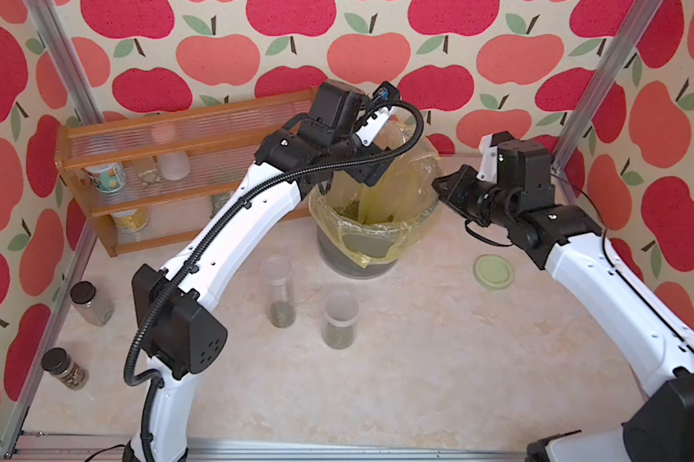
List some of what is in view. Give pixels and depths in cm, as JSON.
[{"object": "white printed cup on shelf", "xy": [108, 178], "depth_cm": 93.0}, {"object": "short clear jar with beans", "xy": [343, 306], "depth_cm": 83.3}, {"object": "tall clear jar with beans", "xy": [283, 309], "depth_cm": 93.2}, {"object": "white bottle on shelf", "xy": [176, 165], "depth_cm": 96.8}, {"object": "yellow can on shelf", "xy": [133, 221], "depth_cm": 103.9}]
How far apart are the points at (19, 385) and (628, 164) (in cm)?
132.0
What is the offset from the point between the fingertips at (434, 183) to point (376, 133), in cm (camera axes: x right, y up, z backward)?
-11.9, 7.2, 12.2
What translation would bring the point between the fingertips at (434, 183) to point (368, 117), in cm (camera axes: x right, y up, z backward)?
-13.3, 9.2, 13.9
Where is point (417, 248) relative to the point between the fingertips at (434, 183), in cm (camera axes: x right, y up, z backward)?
2.3, -13.7, -22.8
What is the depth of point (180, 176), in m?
0.977
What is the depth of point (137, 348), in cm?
45.6
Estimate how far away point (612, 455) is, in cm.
53.4
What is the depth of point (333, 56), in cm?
106.1
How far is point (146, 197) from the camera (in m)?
0.981
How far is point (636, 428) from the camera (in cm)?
46.3
